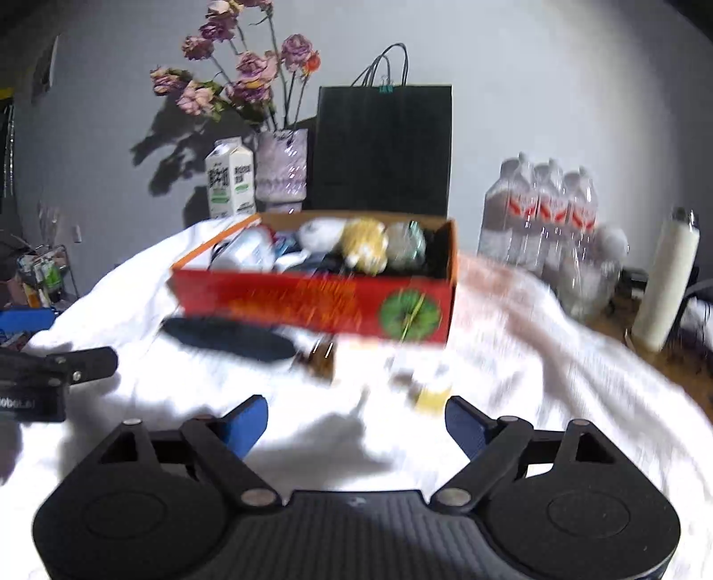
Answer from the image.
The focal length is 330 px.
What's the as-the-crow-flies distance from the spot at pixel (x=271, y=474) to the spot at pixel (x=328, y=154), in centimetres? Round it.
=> ~54 centimetres
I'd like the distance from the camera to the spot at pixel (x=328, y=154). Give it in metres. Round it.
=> Around 0.55 metres.
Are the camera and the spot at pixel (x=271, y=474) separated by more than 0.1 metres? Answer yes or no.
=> Yes.
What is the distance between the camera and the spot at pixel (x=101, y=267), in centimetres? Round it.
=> It's about 112 centimetres away.
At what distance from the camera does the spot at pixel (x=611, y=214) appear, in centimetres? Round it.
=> The depth is 50 centimetres.
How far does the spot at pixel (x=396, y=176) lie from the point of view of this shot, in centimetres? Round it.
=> The camera is 53 centimetres from the spot at pixel (x=396, y=176).
